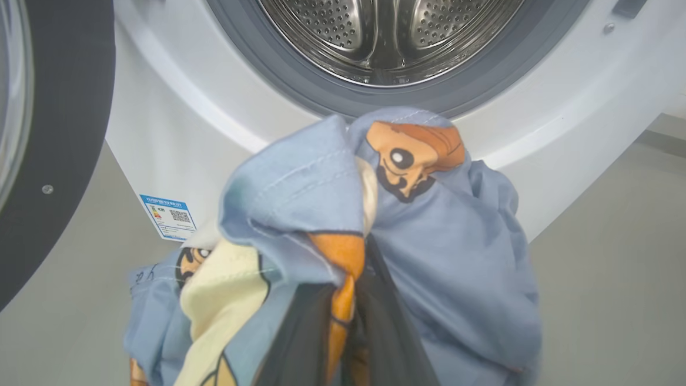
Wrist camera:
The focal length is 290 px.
the spot at (576, 319) depth estimate: 51.1 cm
the spot at (290, 46) distance from the spot at (194, 78): 9.9 cm
the spot at (150, 61) camera range: 26.3 cm
spatial distance the spot at (94, 114) to the spot at (150, 61): 7.8 cm
distance camera to the spot at (194, 78): 28.5 cm
distance the spot at (144, 17) to the spot at (36, 315): 43.1 cm
estimated depth of the spot at (144, 17): 24.5 cm
